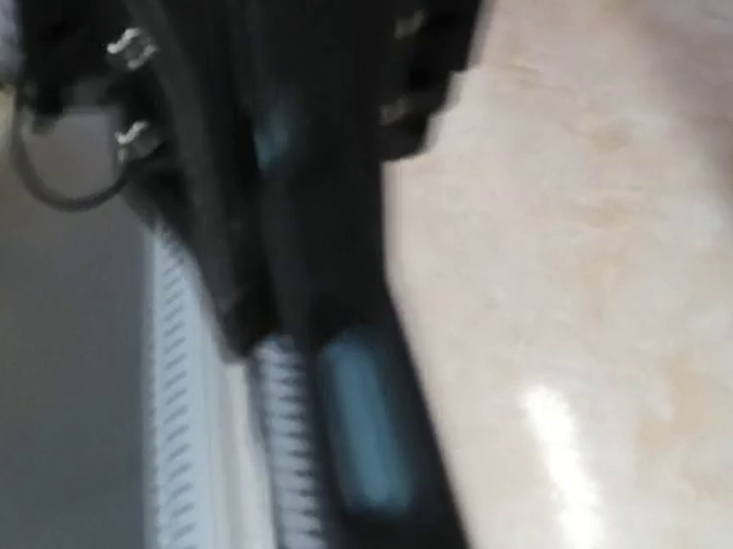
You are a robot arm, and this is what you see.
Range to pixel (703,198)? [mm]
309
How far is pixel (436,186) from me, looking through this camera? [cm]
40.2
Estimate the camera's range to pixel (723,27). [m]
0.334
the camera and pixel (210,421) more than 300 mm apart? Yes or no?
Yes.
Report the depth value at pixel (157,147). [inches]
6.5
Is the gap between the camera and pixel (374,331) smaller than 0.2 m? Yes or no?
Yes.
